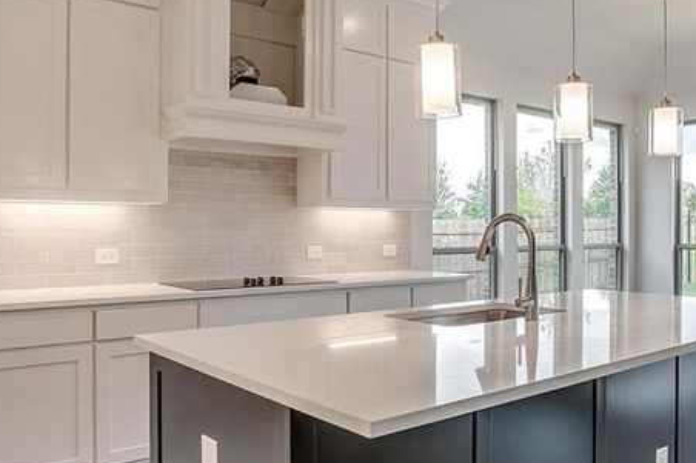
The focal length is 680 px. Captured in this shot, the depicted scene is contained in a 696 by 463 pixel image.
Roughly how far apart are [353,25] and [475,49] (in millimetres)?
1563

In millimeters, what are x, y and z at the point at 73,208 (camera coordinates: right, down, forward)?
(-1467, -126, 3783)

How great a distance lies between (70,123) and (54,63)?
30cm

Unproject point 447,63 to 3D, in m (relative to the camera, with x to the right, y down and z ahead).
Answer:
(0.35, -0.58, 2.32)

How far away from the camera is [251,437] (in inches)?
66.7

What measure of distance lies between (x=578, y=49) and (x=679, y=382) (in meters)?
4.32

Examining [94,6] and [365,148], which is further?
[365,148]

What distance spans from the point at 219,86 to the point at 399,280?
1.71m

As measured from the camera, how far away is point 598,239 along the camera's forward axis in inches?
279

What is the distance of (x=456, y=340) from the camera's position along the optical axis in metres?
2.09

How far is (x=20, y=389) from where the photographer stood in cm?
313

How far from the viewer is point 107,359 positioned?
3.35 m

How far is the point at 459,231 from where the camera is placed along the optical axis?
5793 mm

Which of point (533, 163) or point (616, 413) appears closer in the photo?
point (616, 413)

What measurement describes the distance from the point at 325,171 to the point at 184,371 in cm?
255

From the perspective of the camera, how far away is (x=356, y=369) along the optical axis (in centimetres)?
169

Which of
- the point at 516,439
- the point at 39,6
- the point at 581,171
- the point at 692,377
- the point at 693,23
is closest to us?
the point at 516,439

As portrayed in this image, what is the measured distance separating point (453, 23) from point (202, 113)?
262cm

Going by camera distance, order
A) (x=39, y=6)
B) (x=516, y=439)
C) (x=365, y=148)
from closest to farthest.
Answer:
(x=516, y=439) < (x=39, y=6) < (x=365, y=148)

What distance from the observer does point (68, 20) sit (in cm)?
348

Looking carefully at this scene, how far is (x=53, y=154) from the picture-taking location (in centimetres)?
345

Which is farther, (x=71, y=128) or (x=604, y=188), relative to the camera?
(x=604, y=188)

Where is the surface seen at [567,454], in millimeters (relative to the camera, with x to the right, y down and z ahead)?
(701, 709, 2107)
